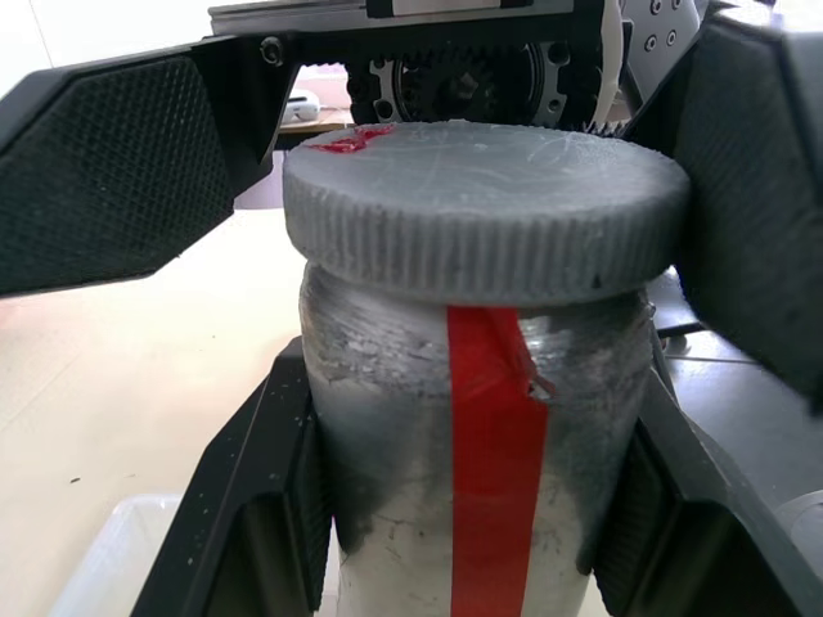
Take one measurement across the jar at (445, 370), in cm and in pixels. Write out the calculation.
True size ≈ 4.2 cm
Edge pixels: (307, 370), (648, 370)
Apparent size = 648 - 307 = 341 px
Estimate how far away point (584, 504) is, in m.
0.06
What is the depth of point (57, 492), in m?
0.25
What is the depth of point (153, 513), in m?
0.21
